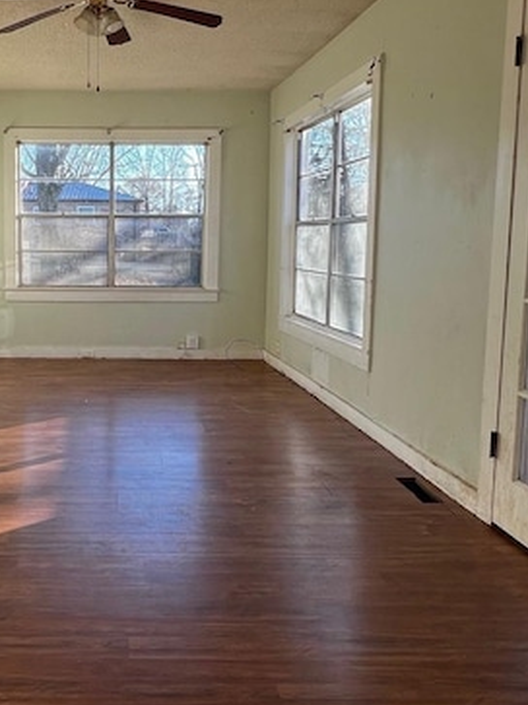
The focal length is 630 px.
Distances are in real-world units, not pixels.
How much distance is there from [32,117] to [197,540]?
15.3 feet

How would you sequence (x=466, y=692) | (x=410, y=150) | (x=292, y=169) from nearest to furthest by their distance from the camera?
(x=466, y=692) → (x=410, y=150) → (x=292, y=169)

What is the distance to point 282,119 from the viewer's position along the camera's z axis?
5.74 metres

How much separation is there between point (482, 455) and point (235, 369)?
10.6 ft

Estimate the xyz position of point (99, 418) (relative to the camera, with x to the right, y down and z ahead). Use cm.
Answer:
(-111, 43, 410)

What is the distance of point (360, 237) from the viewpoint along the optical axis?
4.50 meters

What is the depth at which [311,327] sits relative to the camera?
5177 millimetres

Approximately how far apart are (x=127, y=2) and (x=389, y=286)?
2.15 metres

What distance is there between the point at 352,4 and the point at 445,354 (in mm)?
2251

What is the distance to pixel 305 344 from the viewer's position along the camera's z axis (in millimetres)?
5303

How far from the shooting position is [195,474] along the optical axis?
127 inches

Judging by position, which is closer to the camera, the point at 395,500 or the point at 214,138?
the point at 395,500

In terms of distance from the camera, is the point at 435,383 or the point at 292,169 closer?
the point at 435,383

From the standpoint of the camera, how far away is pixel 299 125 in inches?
210

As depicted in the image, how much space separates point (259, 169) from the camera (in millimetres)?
6149

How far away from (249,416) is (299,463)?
36.1 inches

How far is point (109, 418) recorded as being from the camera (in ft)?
13.5

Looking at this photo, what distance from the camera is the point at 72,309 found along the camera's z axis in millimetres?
5990

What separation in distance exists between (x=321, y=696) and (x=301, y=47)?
14.3 feet

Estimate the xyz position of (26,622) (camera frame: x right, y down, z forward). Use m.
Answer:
(-0.73, 0.82, 1.88)

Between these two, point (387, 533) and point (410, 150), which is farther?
point (410, 150)

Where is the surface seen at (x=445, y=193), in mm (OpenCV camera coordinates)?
(821, -780, 3266)

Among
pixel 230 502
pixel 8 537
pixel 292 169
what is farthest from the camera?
pixel 292 169
